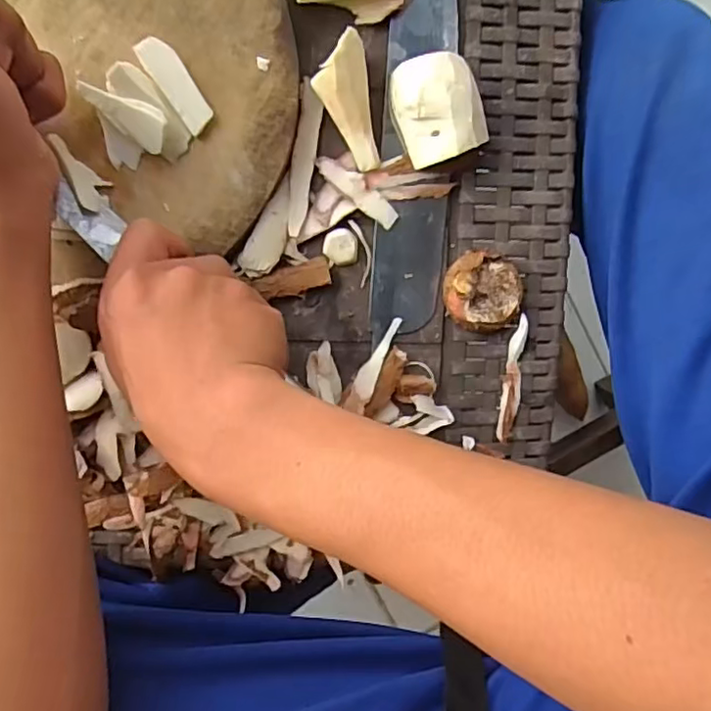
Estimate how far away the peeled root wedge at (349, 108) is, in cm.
30.4
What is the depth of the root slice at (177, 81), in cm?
29.6
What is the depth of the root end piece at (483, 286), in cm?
32.0
